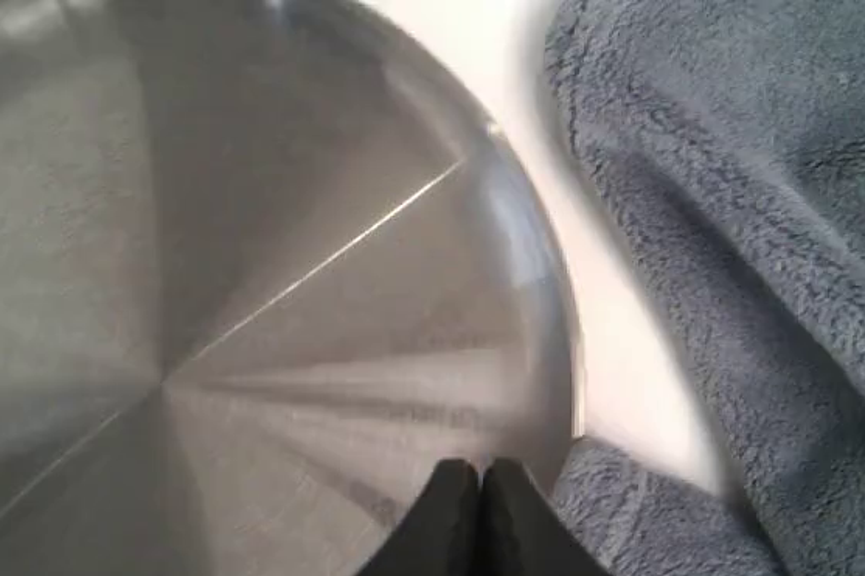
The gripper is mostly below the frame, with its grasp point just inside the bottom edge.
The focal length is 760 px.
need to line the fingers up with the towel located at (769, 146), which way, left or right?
Right.
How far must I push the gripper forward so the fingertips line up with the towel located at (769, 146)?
~95 millimeters.
